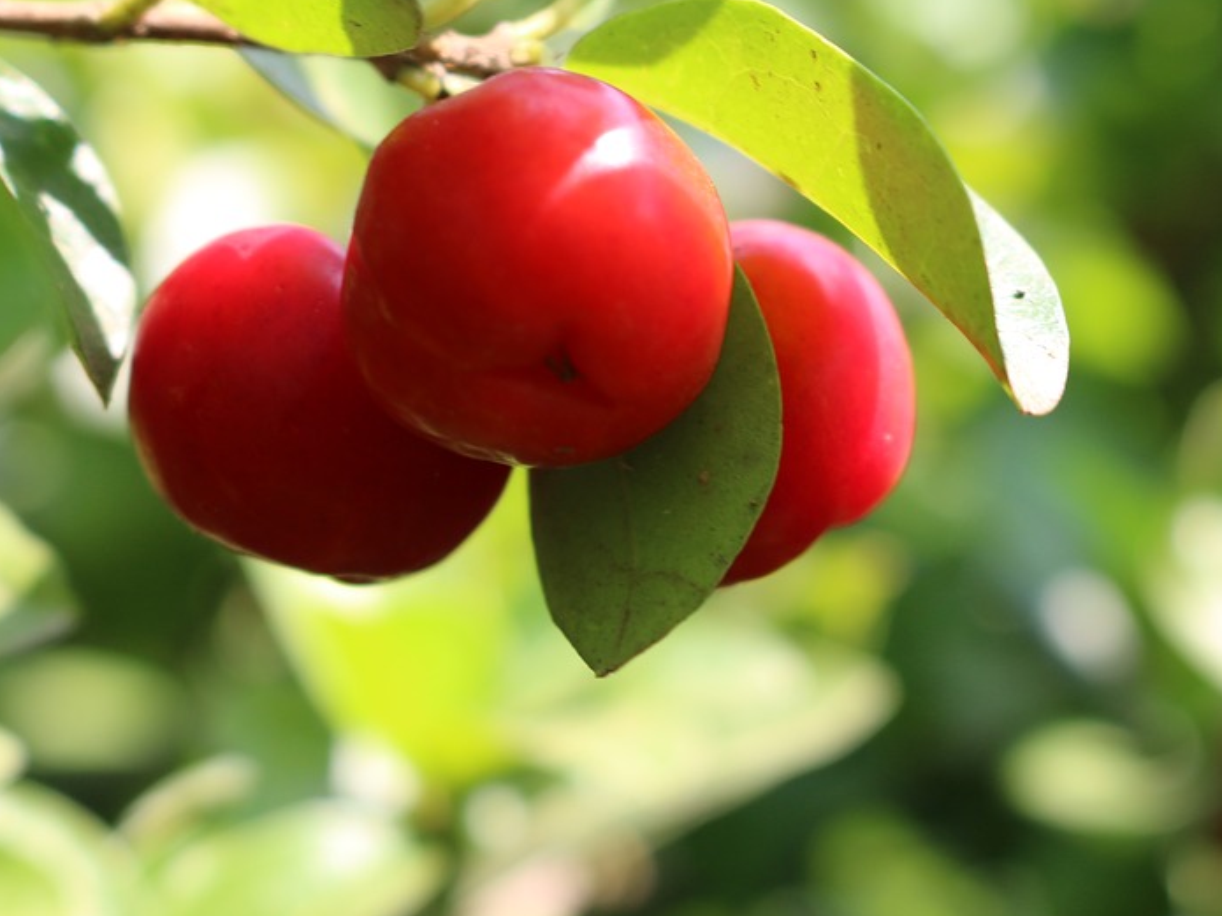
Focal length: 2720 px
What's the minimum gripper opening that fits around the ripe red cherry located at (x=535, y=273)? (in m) That'd be about 0.021 m.
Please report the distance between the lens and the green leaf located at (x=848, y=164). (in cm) Its depth is about 14.9 cm.
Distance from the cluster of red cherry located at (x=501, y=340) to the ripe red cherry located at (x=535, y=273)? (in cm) Roughly 0.4 cm in a straight line.
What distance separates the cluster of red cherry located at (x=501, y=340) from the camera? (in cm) 14.5 cm, roughly.
